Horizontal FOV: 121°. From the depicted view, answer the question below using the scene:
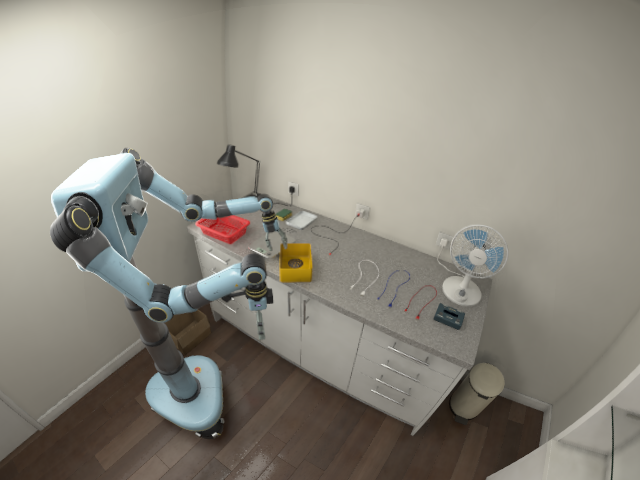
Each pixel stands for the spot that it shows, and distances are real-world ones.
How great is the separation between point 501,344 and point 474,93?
1.465 m

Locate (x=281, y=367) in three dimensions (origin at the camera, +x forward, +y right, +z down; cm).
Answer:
(197.3, -26.9, 89.1)

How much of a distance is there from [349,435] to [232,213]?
4.768 ft

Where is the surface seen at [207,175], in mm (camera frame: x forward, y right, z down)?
(2042, -811, -465)

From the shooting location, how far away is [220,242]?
1.617 meters

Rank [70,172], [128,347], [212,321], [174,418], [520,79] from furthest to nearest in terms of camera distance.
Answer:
[212,321], [128,347], [174,418], [70,172], [520,79]

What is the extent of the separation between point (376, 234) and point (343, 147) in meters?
0.541

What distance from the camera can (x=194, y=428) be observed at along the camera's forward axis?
132.0 centimetres

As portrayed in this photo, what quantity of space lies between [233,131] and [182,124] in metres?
0.411

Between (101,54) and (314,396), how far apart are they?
2369 mm

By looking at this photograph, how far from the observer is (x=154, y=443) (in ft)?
4.499

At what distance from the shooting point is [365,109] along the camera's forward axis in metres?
1.436

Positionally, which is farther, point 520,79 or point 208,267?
point 208,267

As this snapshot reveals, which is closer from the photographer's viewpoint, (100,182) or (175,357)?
(100,182)

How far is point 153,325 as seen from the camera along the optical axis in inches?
43.86

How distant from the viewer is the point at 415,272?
148.5 centimetres

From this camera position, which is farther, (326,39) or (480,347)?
(480,347)

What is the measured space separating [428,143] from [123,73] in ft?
5.388

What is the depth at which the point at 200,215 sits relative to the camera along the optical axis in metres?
1.198

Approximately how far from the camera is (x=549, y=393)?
149.8 cm

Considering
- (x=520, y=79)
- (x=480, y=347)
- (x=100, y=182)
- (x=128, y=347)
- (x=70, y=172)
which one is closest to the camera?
(x=100, y=182)

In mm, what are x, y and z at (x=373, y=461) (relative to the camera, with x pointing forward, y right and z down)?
(1424, 314, 1300)

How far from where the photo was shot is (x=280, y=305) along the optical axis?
5.271ft
